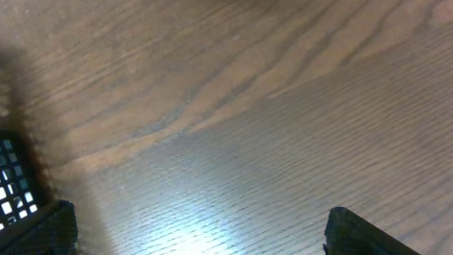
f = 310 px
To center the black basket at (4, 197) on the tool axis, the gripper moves 15 centimeters to the left and 9 centimeters down.
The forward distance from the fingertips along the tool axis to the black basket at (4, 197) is 12 centimeters.
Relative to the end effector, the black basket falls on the left.
